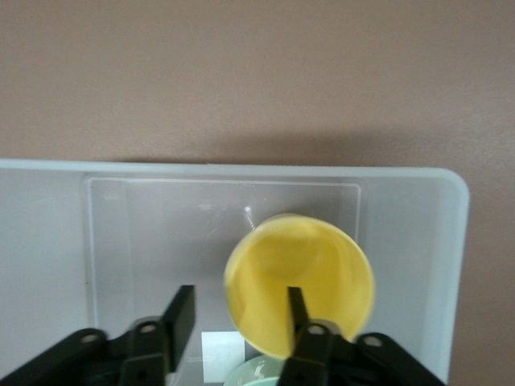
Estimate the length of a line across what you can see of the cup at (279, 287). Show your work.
Physical size ≈ 7.6 cm
Opposite edges: (227, 302), (369, 262)
Apparent size = √((369 - 227)² + (302 - 262)²) = 148 px
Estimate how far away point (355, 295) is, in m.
0.171
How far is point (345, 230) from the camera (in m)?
0.243
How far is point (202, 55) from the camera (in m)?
0.228
